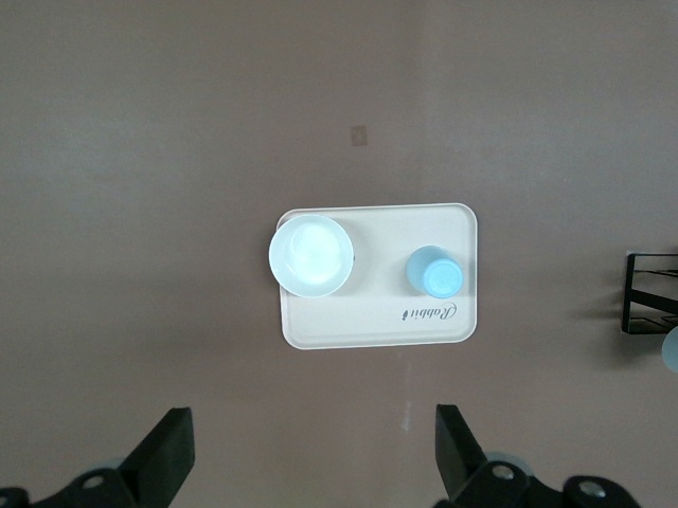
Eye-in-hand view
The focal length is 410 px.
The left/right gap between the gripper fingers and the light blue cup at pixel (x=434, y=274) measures 13 cm right.
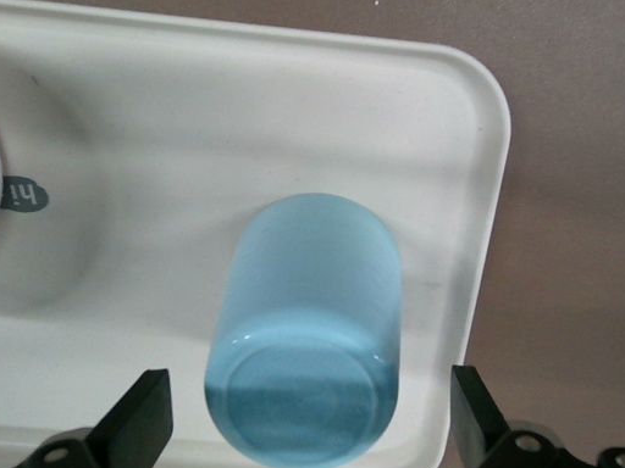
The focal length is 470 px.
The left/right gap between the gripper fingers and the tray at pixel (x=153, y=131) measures 7 cm left.
